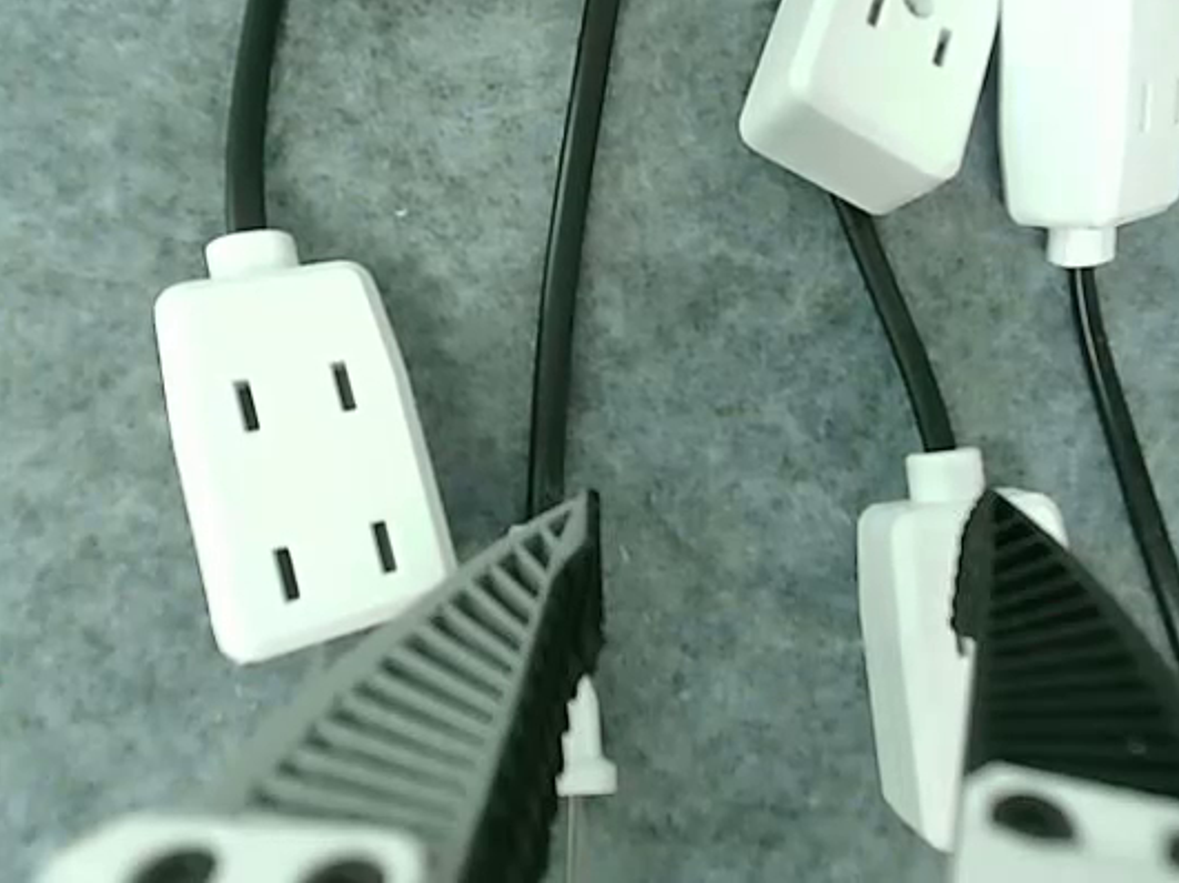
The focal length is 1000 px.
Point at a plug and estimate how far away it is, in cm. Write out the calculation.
Pixel: (294, 422)
Edge pixels: (255, 231), (341, 633)
Apparent span = sqrt((341 - 255)**2 + (633 - 231)**2) = 411 px
Physical span ~ 5.4 cm
Distance from the camera = focal length * physical span / apparent span = 1000 * 5.4 / 411 = 13.1 cm
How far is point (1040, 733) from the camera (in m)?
0.09
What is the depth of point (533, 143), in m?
0.16
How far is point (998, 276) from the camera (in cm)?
17.7
